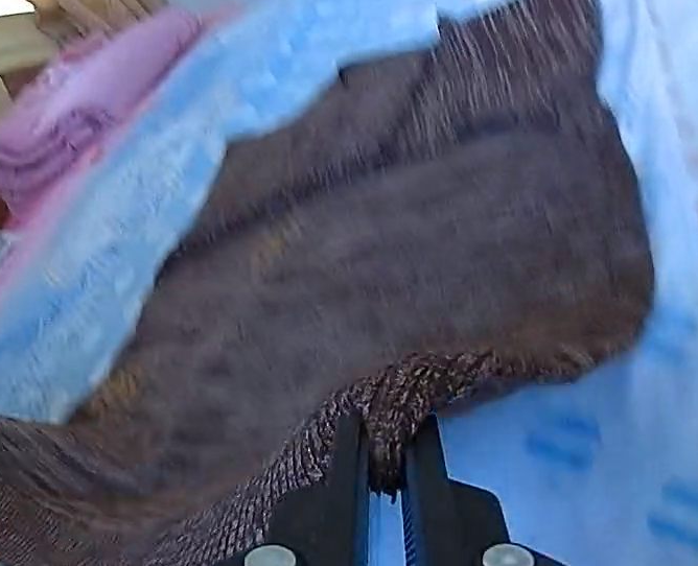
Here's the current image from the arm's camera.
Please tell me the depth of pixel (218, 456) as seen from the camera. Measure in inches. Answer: 12.6 in
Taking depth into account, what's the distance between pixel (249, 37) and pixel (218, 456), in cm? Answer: 93.5 cm
